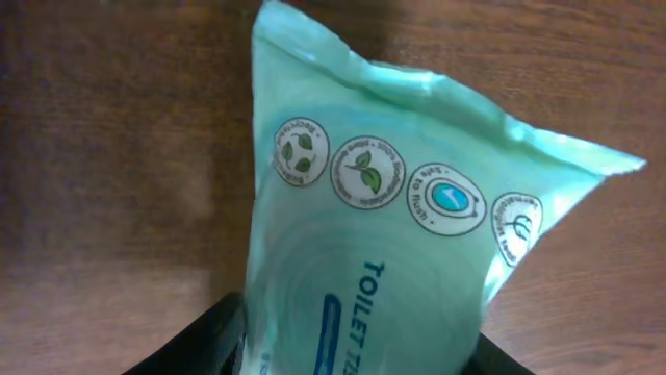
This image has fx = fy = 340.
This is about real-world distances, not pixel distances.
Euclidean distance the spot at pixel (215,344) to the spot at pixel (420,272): 1.8 inches
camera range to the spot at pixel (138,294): 4.0 inches
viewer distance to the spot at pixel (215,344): 2.8 inches
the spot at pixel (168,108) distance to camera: 3.5 inches
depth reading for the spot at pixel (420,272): 2.6 inches
